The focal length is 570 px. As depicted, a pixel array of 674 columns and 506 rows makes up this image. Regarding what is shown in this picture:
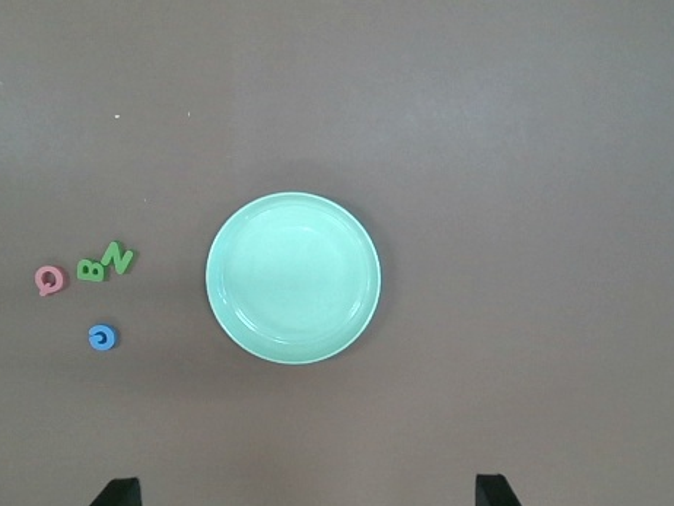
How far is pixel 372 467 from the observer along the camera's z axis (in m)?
0.694

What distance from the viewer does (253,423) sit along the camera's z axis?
2.262 ft

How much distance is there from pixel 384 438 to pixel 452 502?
125 millimetres

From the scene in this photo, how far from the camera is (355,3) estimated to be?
63.0 centimetres

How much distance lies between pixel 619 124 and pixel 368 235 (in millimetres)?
311

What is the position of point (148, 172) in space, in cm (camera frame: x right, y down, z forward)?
(-21.7, -9.1, 65.5)

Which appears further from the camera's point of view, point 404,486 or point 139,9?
point 404,486

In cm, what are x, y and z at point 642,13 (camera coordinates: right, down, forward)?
(33.8, -26.4, 62.6)

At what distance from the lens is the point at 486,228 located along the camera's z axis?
0.657m

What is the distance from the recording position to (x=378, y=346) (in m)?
0.676

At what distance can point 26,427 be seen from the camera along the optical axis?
0.695 m

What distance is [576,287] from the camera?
0.663 m

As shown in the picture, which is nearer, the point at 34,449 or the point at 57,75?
the point at 57,75

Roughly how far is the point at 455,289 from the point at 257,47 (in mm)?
356

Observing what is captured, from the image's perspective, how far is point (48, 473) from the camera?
70.1 cm

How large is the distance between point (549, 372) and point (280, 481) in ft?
1.181

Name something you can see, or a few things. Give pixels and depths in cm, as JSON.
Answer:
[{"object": "green plate", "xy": [293, 279], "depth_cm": 66.3}]
